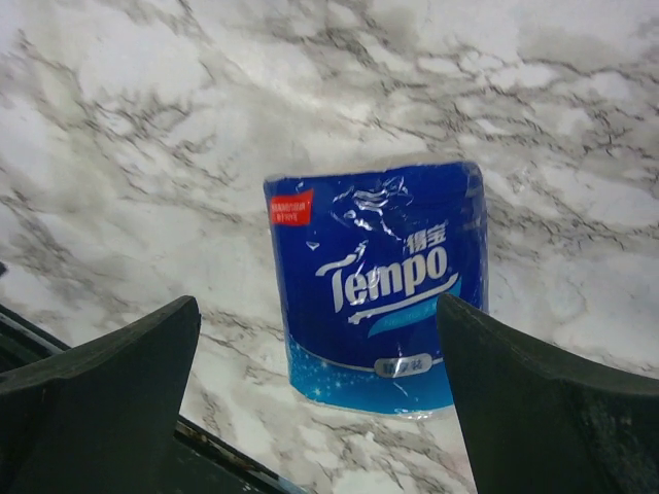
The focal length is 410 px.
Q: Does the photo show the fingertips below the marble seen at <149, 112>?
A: yes
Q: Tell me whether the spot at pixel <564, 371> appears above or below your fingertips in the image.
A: below
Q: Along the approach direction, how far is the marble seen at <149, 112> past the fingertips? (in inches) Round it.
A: 7
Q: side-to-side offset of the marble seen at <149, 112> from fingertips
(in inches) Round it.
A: 5 left
